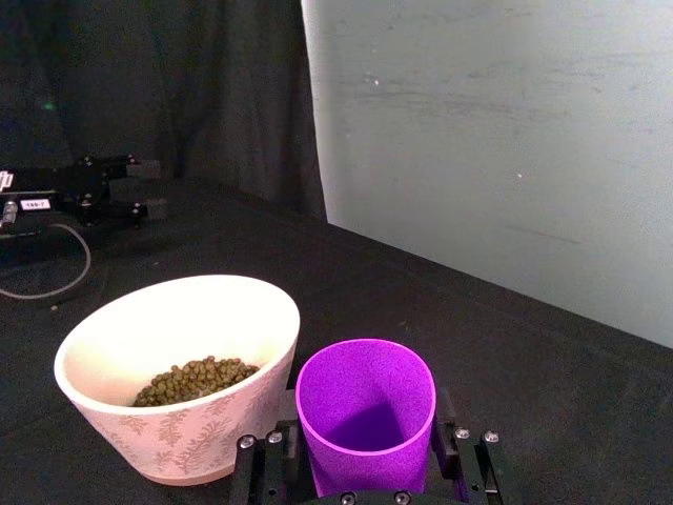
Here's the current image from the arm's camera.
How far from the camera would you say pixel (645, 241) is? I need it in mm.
567 millimetres

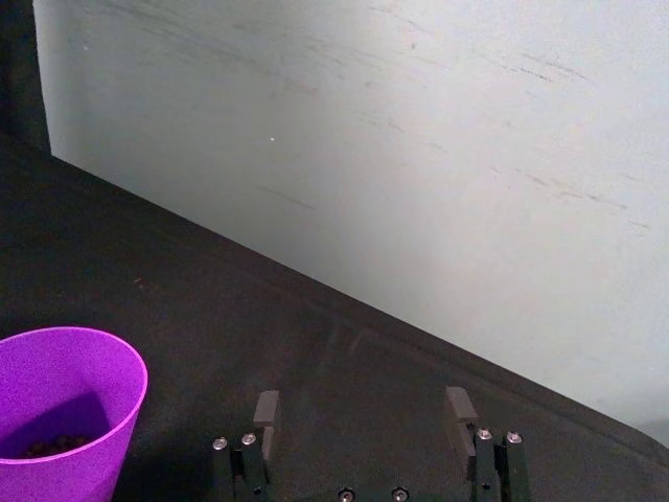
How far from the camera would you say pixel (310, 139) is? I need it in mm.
681 millimetres

